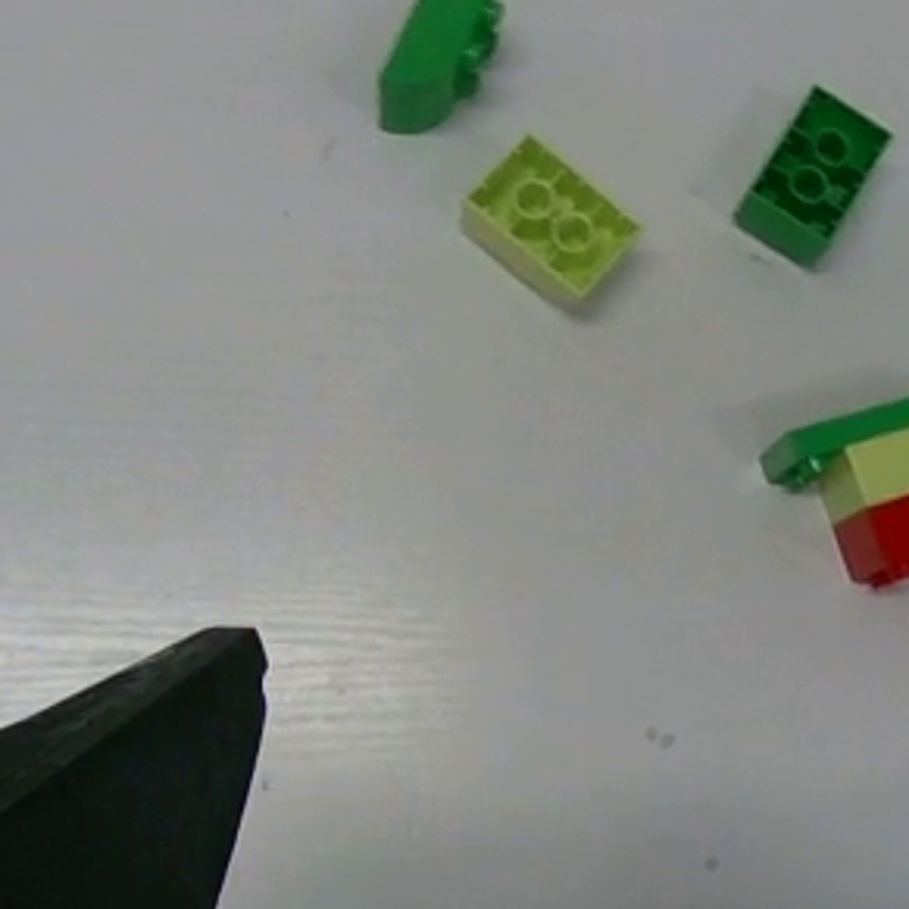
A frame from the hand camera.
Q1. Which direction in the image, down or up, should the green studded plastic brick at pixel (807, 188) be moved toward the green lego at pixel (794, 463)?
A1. down

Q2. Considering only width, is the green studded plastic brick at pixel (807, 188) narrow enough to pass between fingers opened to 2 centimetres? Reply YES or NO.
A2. NO

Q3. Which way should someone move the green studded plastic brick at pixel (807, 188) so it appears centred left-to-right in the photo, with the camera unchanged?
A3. left

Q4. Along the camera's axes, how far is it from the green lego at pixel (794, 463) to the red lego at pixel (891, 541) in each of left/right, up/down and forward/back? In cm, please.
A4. 2.8 to the right; 2.3 down; 0.4 back

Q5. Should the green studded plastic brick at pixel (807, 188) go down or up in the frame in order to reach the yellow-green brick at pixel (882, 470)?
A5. down

